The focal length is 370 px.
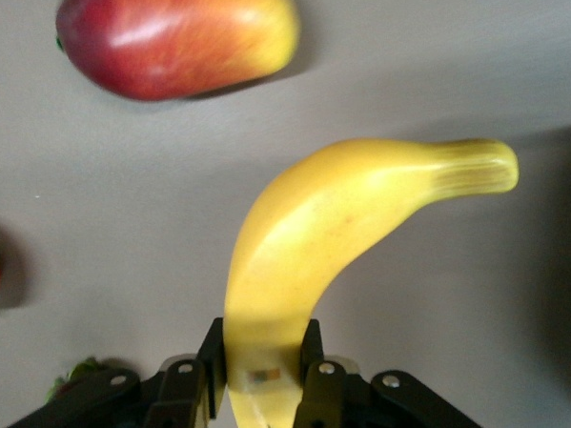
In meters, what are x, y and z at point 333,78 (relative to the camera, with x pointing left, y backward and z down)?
(-0.028, -0.213, -0.078)

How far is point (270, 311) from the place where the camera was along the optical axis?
129mm

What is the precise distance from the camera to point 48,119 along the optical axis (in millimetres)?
249

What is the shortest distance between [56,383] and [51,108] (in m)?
0.221

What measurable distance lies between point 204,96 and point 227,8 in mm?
70

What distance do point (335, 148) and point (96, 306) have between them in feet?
0.816

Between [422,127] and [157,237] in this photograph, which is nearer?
[422,127]

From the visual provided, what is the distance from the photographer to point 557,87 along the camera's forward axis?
0.196 metres

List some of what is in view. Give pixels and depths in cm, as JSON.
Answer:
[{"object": "bright yellow banana", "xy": [333, 236], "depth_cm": 12.0}]

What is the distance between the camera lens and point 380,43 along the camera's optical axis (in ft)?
0.667

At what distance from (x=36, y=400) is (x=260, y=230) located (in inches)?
13.22

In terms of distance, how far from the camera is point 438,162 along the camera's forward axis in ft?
0.375

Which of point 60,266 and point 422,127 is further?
point 60,266

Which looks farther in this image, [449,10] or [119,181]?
[119,181]

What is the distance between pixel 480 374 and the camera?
0.252 metres

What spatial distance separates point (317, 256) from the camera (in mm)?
123

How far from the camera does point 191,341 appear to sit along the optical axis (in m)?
0.283

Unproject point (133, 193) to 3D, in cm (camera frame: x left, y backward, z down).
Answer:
(10.4, -25.4, -1.4)
